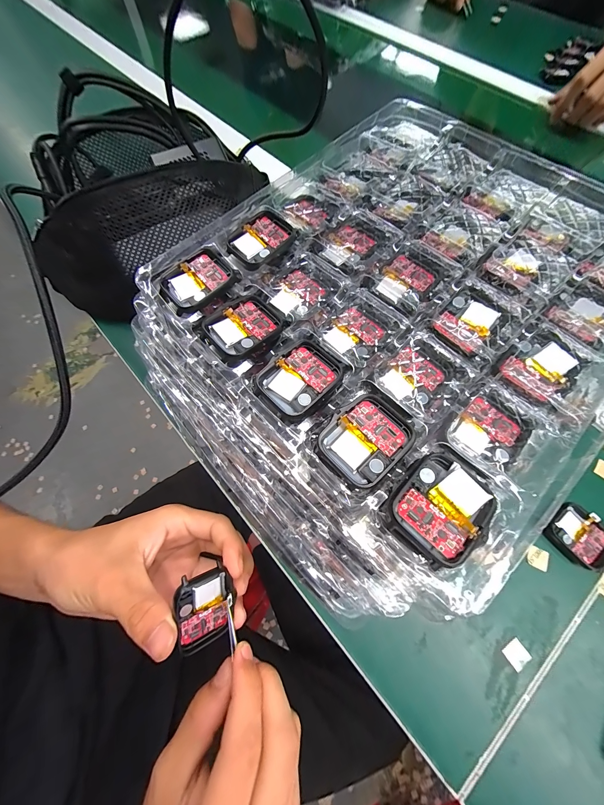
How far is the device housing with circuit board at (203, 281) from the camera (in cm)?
18.4
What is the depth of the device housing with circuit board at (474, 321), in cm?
17.6
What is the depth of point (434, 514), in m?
0.126
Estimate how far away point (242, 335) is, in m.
0.170
